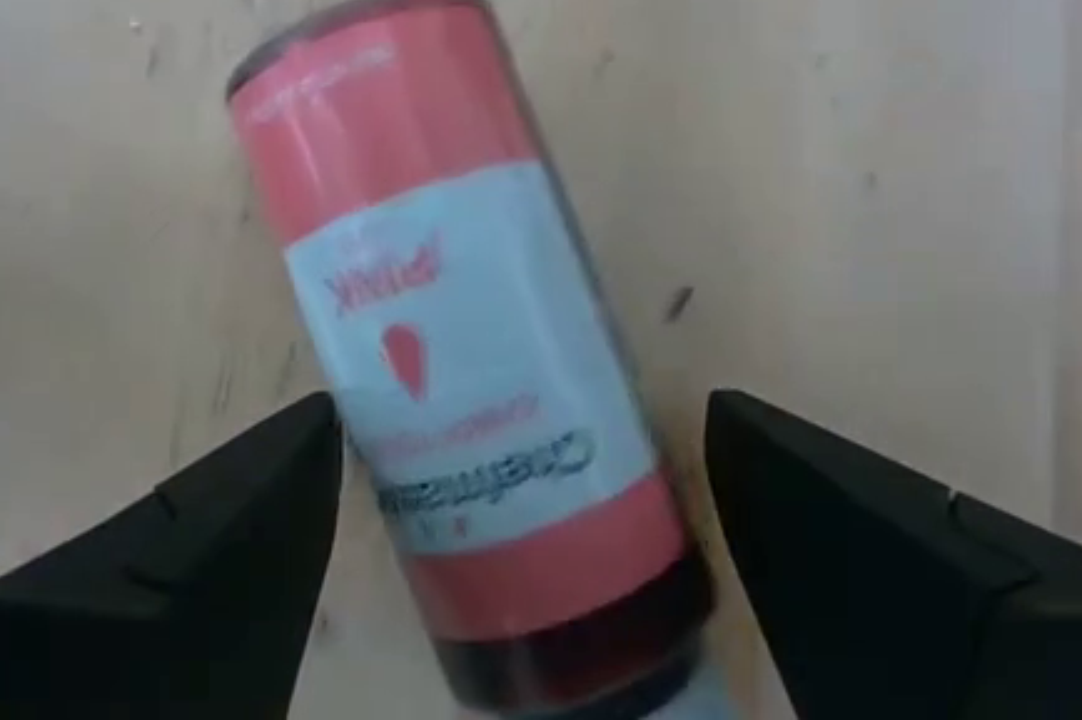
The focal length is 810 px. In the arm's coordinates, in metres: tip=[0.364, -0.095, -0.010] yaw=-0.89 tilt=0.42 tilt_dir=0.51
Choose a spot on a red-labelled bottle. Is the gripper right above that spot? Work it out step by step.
Red-labelled bottle: at (454, 402)
Spot straight below the gripper: (530, 420)
Offset right in the image: about -0.012 m
Offset up in the image: about 0.004 m
Image right, in the arm's axes = (cos(yaw), sin(yaw)) = (cos(-0.89), sin(-0.89)) = (0.629, -0.777)
Image up, in the arm's axes = (-sin(yaw), cos(yaw)) = (0.777, 0.629)
Move = offset right * image right + offset up * image up = -0.012 * (0.629, -0.777) + 0.004 * (0.777, 0.629) = (-0.004, 0.012) m
Goal = tip + move = (0.364, -0.095) + (-0.004, 0.012) = (0.360, -0.083) m
Length of the move = sqrt((-0.004)^2 + 0.012^2) = 0.013 m
Lined up (within 0.02 m)? 0.013 < 0.02, so yes
